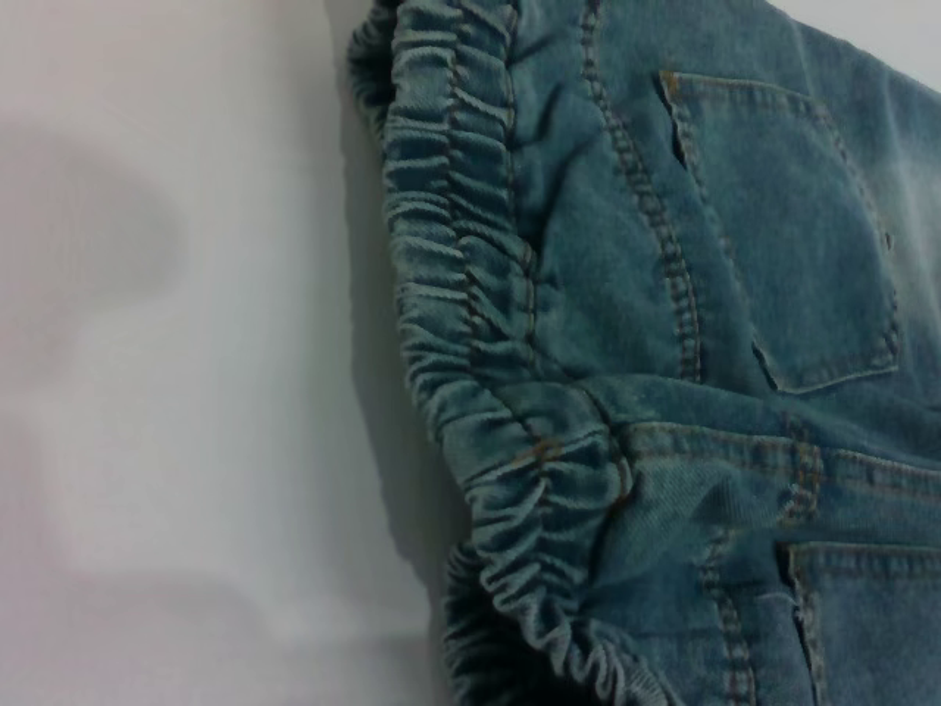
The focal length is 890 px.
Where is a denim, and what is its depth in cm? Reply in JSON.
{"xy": [665, 206], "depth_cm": 29.5}
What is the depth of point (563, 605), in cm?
23.0
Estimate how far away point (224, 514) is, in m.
0.21
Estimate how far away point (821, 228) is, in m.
0.37
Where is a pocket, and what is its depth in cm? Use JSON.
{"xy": [791, 216], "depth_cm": 35.6}
